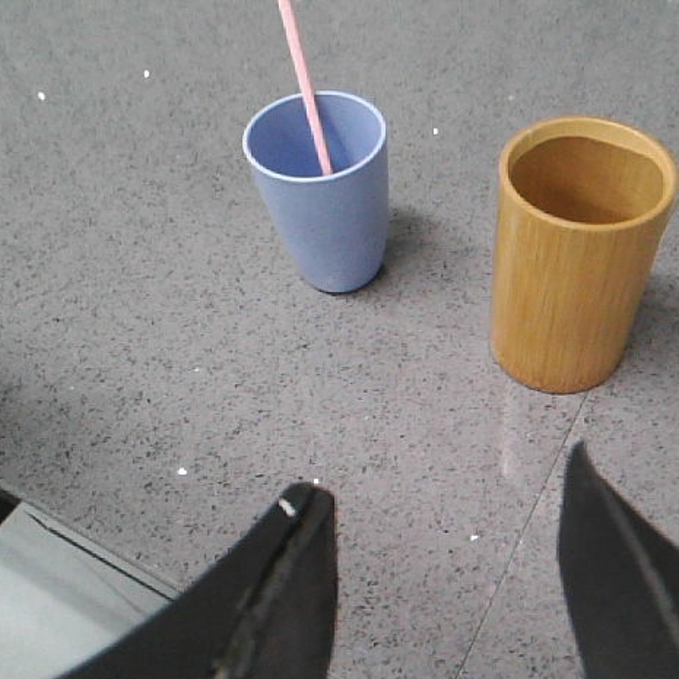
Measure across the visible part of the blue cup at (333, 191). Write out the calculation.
Actual size ≈ 7.0 cm
Endpoints: (262, 194), (387, 190)
Size in pixels = √((387 − 262)² + (194 − 190)²) = 125 px
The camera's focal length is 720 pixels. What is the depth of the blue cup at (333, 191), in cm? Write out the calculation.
Depth = focal length × actual size / size in pixels = 720 × 7.0 / 125 = 40.3 cm
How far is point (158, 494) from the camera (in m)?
0.383
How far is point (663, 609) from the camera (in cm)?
7.5
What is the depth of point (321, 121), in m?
0.428
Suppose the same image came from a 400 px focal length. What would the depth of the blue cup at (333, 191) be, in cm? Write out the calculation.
Depth = focal length × actual size / size in pixels = 400 × 7.0 / 125 = 22.4 cm
